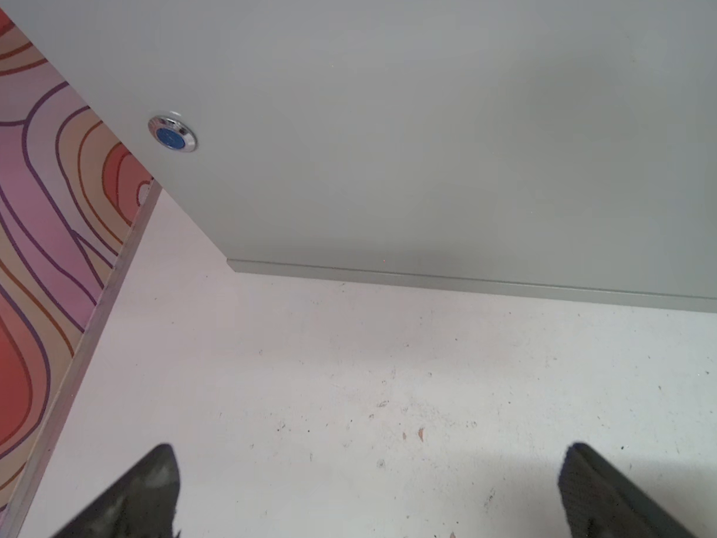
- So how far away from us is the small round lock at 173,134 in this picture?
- 23 cm
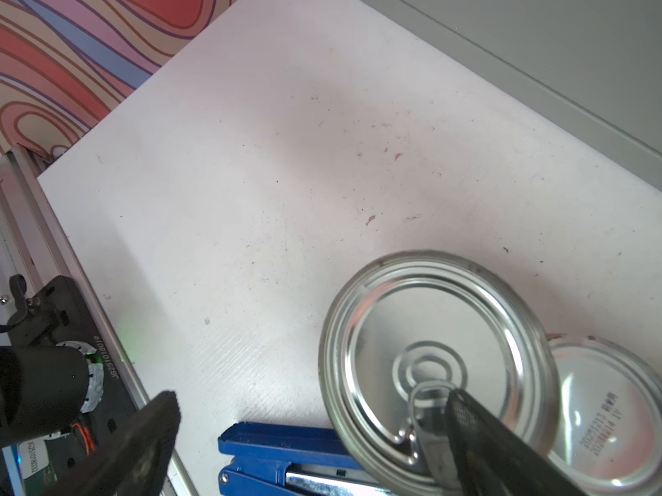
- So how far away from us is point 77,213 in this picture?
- 29 cm
